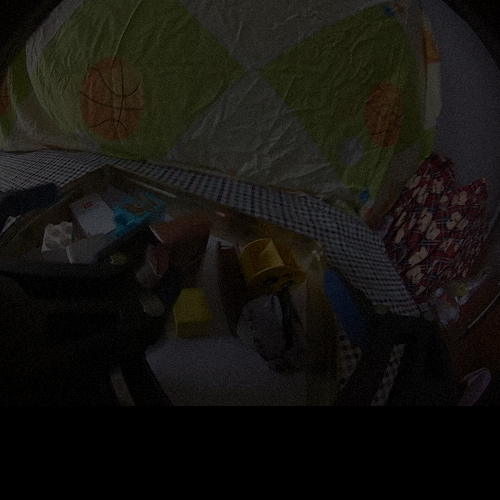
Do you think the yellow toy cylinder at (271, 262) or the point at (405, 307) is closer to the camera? the yellow toy cylinder at (271, 262)
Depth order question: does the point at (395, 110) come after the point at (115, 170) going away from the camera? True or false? true
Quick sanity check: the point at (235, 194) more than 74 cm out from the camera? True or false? false
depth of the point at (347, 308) ~7.3 cm
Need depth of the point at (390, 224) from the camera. ~48.4 cm
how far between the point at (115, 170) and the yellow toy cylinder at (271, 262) ~21.7 cm
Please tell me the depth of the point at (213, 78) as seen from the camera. ~24.8 cm
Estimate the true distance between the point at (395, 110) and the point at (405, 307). ~41.0 cm
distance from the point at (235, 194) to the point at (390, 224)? ~48.7 cm
